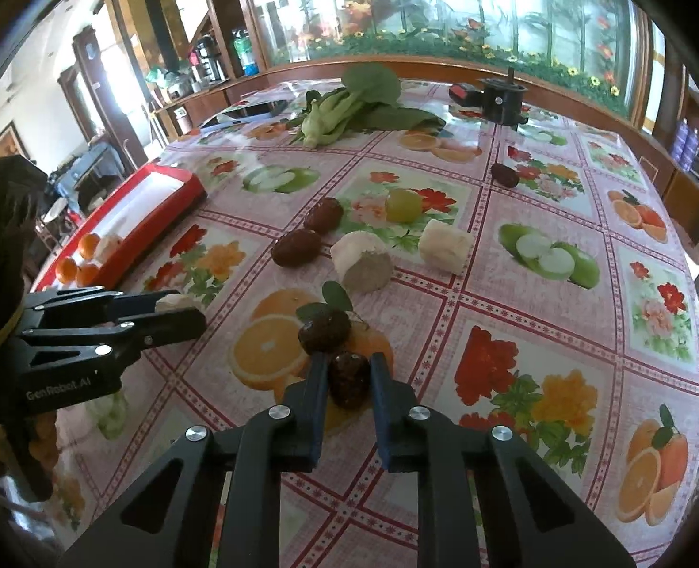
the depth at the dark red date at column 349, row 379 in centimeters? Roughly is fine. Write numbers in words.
eleven centimetres
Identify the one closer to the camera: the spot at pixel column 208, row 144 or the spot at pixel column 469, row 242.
the spot at pixel column 469, row 242
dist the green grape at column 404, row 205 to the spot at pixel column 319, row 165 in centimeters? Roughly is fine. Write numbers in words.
twelve centimetres
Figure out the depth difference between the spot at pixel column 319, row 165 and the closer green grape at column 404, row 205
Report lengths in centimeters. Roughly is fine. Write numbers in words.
seven centimetres
